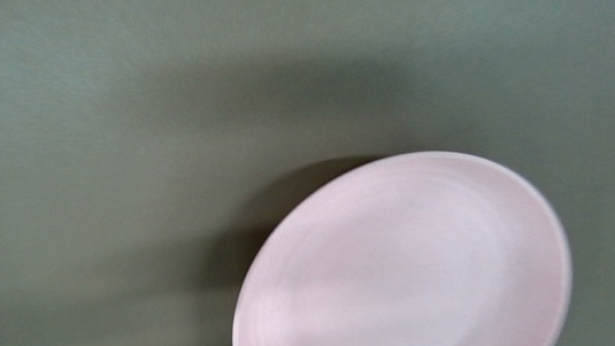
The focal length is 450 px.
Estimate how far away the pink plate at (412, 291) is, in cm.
26.0
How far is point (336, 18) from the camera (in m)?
0.228
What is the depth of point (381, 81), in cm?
24.1
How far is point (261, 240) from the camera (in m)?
0.259
